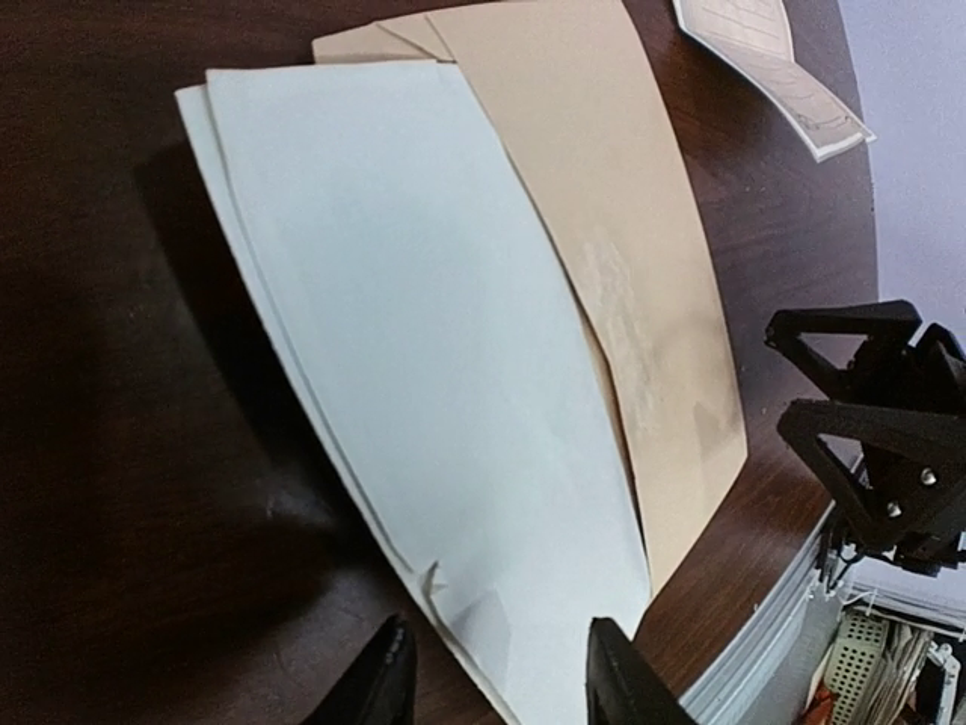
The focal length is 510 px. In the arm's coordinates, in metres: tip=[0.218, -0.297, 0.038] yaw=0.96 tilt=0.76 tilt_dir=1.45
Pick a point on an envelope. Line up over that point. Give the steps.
Envelope: at (559, 74)
Where the gripper would land: (476, 624)
Error right in the picture ≈ 0.046 m
Error up in the picture ≈ 0.138 m
Picture right, in the arm's axes = (cos(yaw), sin(yaw)) = (cos(0.96), sin(0.96)) = (0.574, 0.819)
Picture up, in the arm's axes = (-sin(yaw), cos(yaw)) = (-0.819, 0.574)
Move = error right * picture right + error up * picture up = 0.046 * (0.574, 0.819) + 0.138 * (-0.819, 0.574) = (-0.087, 0.117) m
Goal = tip + move = (0.218, -0.297) + (-0.087, 0.117) = (0.131, -0.180) m
Length of the move = sqrt((-0.087)^2 + 0.117^2) = 0.146 m
Already lined up (within 0.02 m)? 0.146 >= 0.02, so no
